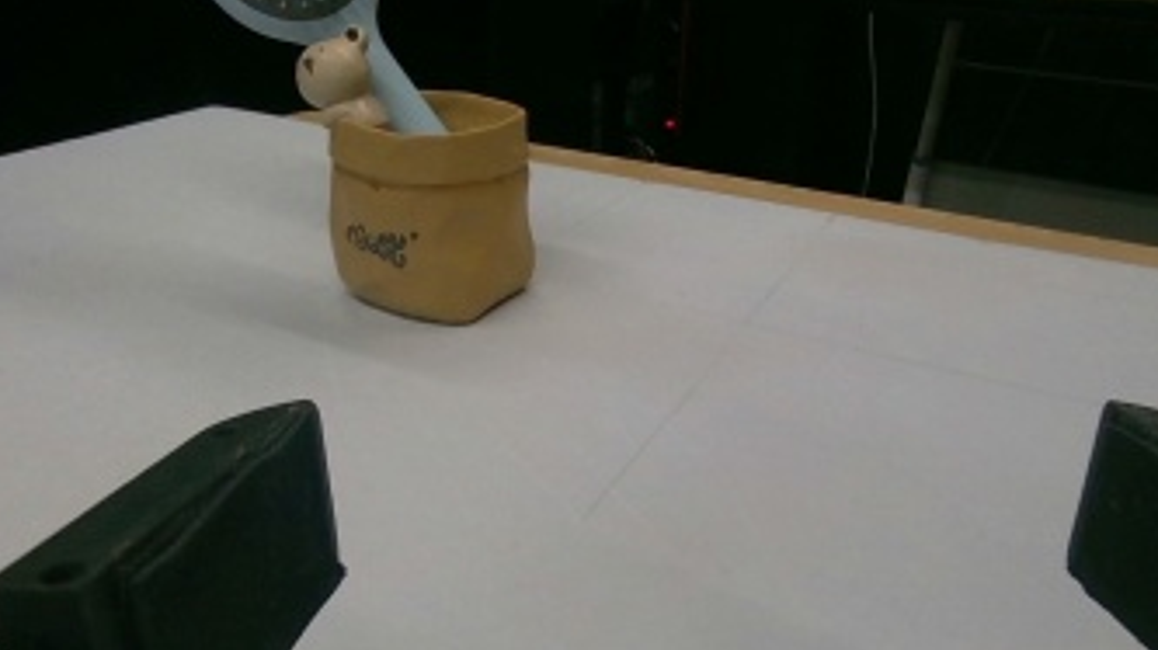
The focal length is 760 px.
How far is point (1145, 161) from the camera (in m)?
1.427
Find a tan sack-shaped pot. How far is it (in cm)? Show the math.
Location: (432, 231)
Opposite edges: (332, 206), (526, 206)
Size in pixels = 526 - 332 = 194 px
Actual size ≈ 7.7 cm
Depth = focal length · actual size / size in pixels = 760 · 7.7 / 194 = 30.2 cm
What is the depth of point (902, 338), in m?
0.308
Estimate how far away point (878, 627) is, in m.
0.186
